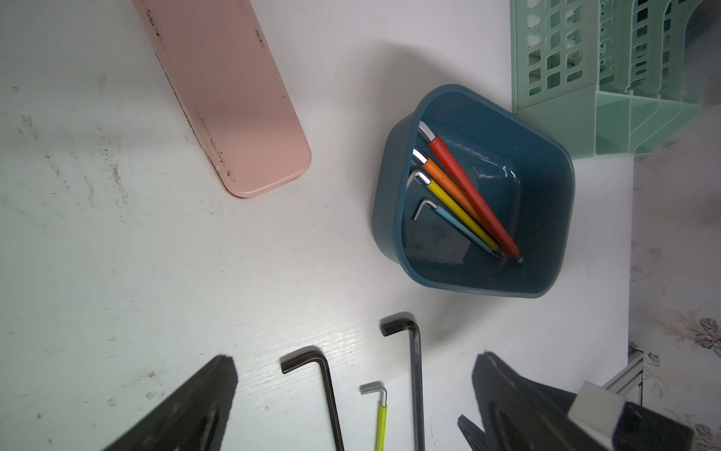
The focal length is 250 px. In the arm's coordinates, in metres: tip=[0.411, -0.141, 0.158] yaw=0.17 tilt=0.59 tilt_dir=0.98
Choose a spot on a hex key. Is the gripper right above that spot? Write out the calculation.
Hex key: at (314, 356)
Going straight down, the gripper lands at: (287, 273)
Offset right in the picture ≈ 0.023 m
Offset up in the picture ≈ -0.077 m
Picture right, in the arm's axes = (cos(yaw), sin(yaw)) = (cos(0.17), sin(0.17)) = (0.986, 0.169)
Picture up, in the arm's axes = (-sin(yaw), cos(yaw)) = (-0.169, 0.986)
Move = offset right × picture right + offset up × picture up = 0.023 × (0.986, 0.169) + (-0.077) × (-0.169, 0.986) = (0.036, -0.072) m
New position = tip + move = (0.411, -0.141) + (0.036, -0.072) = (0.447, -0.213) m
Length of the move = √(0.036² + (-0.072)²) = 0.080 m
Lined up (within 0.02 m)? 0.080 ≥ 0.02, so no
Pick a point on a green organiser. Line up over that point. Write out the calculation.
Green organiser: at (597, 64)
Going straight down, the gripper lands at: (287, 273)
Offset right in the picture ≈ 0.308 m
Offset up in the picture ≈ 0.196 m
Picture right, in the arm's axes = (cos(yaw), sin(yaw)) = (cos(0.17), sin(0.17)) = (0.986, 0.169)
Picture up, in the arm's axes = (-sin(yaw), cos(yaw)) = (-0.169, 0.986)
Move = offset right × picture right + offset up × picture up = 0.308 × (0.986, 0.169) + 0.196 × (-0.169, 0.986) = (0.271, 0.245) m
New position = tip + move = (0.411, -0.141) + (0.271, 0.245) = (0.682, 0.104) m
Length of the move = √(0.271² + 0.245²) = 0.365 m
Lined up already (within 0.02 m)? 0.365 ≥ 0.02, so no
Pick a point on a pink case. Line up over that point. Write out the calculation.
Pink case: at (206, 35)
Going straight down, the gripper lands at: (287, 273)
Offset right in the picture ≈ -0.056 m
Offset up in the picture ≈ 0.164 m
Picture right, in the arm's axes = (cos(yaw), sin(yaw)) = (cos(0.17), sin(0.17)) = (0.986, 0.169)
Picture up, in the arm's axes = (-sin(yaw), cos(yaw)) = (-0.169, 0.986)
Move = offset right × picture right + offset up × picture up = -0.056 × (0.986, 0.169) + 0.164 × (-0.169, 0.986) = (-0.083, 0.152) m
New position = tip + move = (0.411, -0.141) + (-0.083, 0.152) = (0.328, 0.011) m
Length of the move = √((-0.083)² + 0.152²) = 0.173 m
Lined up already (within 0.02 m)? 0.173 ≥ 0.02, so no
